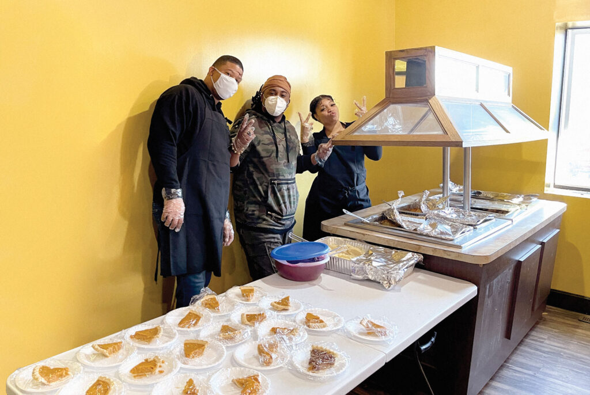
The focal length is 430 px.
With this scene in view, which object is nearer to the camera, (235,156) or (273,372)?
(273,372)

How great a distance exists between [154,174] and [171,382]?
132 centimetres

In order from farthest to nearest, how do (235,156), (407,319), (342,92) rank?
1. (342,92)
2. (235,156)
3. (407,319)

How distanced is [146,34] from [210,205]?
88 centimetres

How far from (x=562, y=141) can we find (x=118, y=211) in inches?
124

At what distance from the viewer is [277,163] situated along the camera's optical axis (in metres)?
2.41

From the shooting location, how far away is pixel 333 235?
232cm

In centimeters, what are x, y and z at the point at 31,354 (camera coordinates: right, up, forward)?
(-112, -67, 181)

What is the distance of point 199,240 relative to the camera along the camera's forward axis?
2066 mm

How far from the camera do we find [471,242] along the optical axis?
1.91 metres

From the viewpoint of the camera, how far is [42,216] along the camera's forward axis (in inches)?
70.5

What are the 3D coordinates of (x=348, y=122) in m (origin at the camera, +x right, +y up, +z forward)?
(0.41, 0.58, 3.31)

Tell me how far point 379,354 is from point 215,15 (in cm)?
196

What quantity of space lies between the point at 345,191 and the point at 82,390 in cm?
196

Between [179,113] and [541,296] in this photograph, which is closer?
[179,113]

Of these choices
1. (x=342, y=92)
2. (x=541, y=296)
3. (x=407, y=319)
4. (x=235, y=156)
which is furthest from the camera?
(x=342, y=92)

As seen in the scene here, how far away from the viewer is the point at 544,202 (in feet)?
9.51

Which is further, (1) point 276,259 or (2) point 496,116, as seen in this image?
(2) point 496,116

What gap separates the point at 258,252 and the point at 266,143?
62cm

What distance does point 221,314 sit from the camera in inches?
57.2

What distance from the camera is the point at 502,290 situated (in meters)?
2.07

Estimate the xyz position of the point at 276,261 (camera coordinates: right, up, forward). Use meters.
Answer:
(-0.08, -0.28, 1.86)

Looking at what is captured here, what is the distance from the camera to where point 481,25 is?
3311 millimetres
